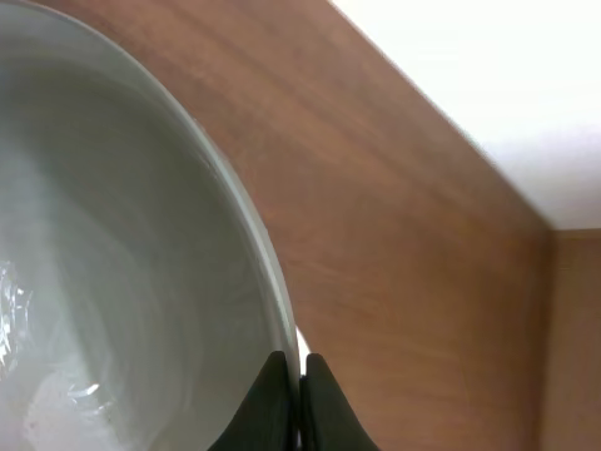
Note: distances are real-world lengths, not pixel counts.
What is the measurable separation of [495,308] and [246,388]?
0.567 meters

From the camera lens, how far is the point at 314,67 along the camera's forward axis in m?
0.364

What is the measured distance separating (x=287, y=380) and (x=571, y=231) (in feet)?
2.822

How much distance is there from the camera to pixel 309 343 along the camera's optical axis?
1.131 feet

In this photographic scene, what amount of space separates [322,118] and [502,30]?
19.0cm

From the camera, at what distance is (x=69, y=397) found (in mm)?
132

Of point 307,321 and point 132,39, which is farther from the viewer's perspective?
point 307,321

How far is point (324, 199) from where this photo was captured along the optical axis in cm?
36.4

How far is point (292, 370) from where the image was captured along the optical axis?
0.085 m

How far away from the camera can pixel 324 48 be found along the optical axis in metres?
0.375

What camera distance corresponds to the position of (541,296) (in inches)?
28.38

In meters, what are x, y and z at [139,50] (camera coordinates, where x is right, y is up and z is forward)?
(-0.103, 0.112, 0.256)

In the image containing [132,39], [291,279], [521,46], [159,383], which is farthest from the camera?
[521,46]

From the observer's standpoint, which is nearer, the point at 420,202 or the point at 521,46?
the point at 521,46

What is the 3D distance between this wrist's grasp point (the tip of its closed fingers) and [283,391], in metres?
0.022

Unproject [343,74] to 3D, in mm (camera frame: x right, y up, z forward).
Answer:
(42, 145, 391)

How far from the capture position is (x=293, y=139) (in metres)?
0.343

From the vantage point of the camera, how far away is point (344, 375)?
37.0cm

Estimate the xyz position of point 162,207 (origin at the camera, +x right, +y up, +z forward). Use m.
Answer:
(-0.043, 0.006, 0.125)

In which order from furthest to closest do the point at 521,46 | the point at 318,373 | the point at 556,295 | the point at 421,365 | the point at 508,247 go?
the point at 556,295 → the point at 508,247 → the point at 421,365 → the point at 521,46 → the point at 318,373

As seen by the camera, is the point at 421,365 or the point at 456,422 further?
the point at 456,422

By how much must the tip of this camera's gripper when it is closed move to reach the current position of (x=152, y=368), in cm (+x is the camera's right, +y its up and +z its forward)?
(-4.3, -0.9, 2.8)

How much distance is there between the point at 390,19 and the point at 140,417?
15.69 inches

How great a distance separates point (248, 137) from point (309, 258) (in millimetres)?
114

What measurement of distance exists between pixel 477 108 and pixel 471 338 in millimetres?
295

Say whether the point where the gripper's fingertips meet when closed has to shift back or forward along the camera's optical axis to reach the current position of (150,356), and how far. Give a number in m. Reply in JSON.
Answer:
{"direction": "forward", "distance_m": 0.028}

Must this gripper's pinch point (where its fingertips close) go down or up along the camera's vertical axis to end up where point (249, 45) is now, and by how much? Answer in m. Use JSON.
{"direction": "up", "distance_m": 0.176}
